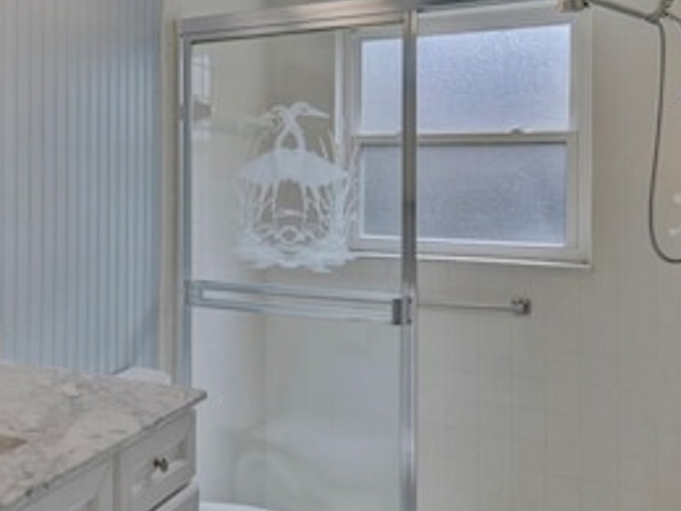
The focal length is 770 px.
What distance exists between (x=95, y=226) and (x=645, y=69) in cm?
188

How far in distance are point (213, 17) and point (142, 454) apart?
1597 millimetres

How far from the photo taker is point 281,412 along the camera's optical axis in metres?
2.80

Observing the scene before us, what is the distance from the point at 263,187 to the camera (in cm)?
264

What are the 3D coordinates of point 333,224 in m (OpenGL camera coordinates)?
(-0.04, 0.11, -2.59)

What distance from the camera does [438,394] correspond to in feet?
9.97

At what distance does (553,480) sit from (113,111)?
198cm

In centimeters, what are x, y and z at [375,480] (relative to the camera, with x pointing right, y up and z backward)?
(8, -72, -268)

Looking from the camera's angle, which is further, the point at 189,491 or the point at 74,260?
the point at 74,260

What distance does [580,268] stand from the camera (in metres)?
2.87

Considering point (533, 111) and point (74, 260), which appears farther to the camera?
point (533, 111)

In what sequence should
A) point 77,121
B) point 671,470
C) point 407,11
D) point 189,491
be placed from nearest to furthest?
1. point 189,491
2. point 77,121
3. point 407,11
4. point 671,470

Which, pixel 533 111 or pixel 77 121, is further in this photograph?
pixel 533 111

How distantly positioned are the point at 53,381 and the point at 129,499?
358 mm

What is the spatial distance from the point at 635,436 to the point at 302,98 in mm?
1561

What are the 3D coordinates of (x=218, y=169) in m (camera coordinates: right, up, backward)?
(-0.43, 0.30, -2.62)

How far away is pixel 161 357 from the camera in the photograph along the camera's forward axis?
257cm

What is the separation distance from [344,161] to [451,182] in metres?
0.58

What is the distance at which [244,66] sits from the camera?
2580mm

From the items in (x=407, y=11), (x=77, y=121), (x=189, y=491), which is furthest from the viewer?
(x=407, y=11)

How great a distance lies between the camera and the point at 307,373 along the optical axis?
2729 mm

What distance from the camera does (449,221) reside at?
2990mm

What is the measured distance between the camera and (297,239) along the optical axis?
2.63 m
